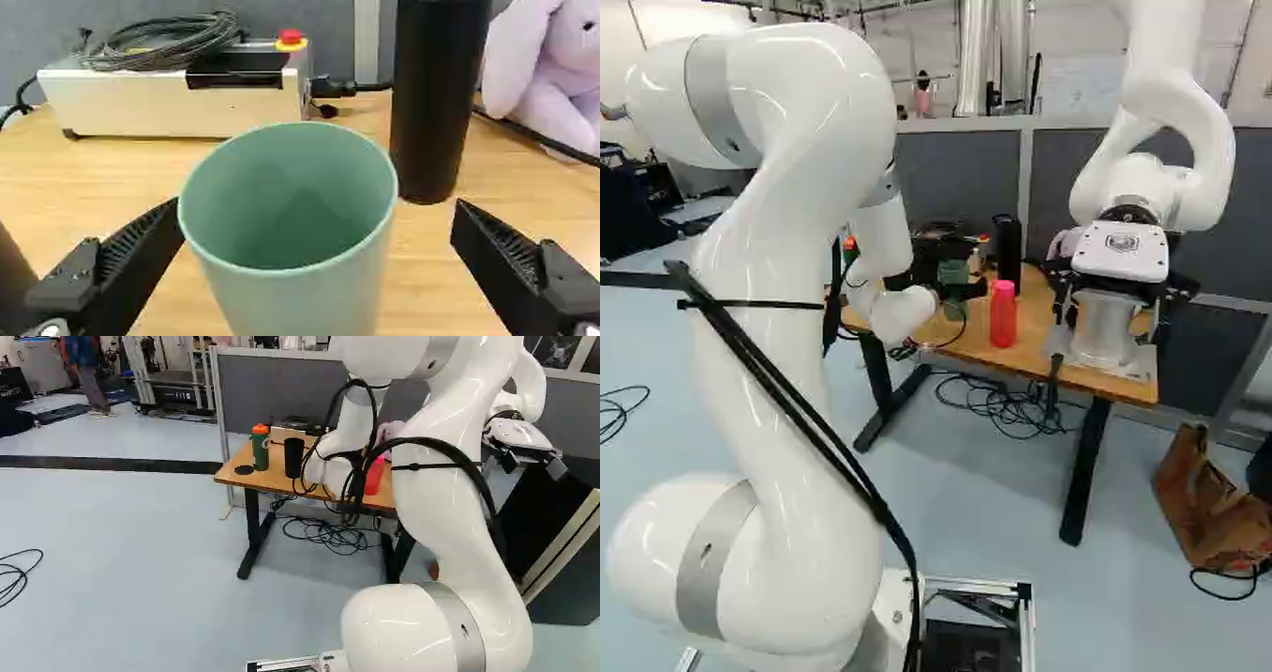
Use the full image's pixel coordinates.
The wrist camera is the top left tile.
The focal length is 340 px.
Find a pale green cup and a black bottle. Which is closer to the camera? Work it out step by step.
Pale green cup: pixel (304, 329), depth ≈ 11.9 cm
Black bottle: pixel (439, 57), depth ≈ 25.4 cm
Depths: 11.9 < 25.4
Closer: pale green cup
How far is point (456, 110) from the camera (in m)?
0.278
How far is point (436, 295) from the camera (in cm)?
25.7
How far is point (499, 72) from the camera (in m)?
0.386
